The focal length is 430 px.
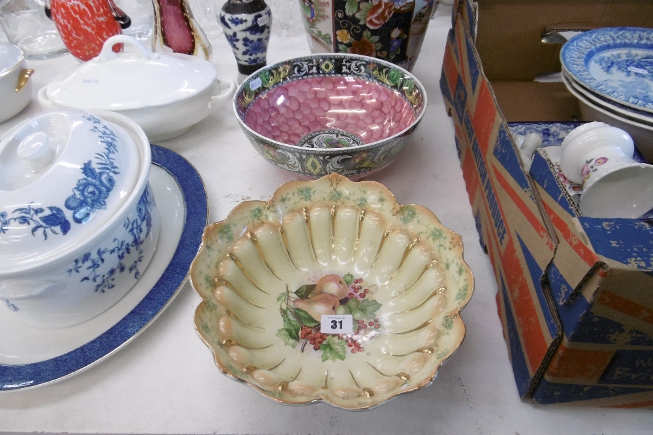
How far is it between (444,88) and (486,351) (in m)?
0.48

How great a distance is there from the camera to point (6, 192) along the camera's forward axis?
1.25 feet

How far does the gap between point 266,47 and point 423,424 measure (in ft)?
2.05

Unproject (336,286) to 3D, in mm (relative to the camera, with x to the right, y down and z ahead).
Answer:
(11, 78, 485)

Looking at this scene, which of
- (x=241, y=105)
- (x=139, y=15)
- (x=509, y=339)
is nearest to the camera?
(x=509, y=339)

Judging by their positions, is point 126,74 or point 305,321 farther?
point 126,74

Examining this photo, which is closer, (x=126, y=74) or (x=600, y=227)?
(x=600, y=227)

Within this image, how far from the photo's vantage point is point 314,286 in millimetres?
492

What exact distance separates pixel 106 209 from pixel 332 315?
25 cm

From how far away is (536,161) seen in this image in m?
0.36

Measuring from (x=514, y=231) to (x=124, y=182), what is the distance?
1.24 ft

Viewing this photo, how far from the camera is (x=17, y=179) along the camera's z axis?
40 cm

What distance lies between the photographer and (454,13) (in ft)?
2.14

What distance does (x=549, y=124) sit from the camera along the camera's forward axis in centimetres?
62

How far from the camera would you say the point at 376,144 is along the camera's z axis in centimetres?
49

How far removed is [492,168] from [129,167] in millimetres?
380

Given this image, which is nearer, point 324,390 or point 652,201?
point 324,390

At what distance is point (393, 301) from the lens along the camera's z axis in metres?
0.47

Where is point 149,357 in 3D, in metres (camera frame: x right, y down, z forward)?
(-0.18, 0.14, 0.44)

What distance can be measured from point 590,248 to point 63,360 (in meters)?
0.45

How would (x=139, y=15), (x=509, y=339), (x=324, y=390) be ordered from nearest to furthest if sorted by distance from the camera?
(x=324, y=390) → (x=509, y=339) → (x=139, y=15)

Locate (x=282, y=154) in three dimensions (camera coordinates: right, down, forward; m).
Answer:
(-0.05, -0.07, 0.51)

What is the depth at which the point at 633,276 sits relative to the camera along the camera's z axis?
26 cm
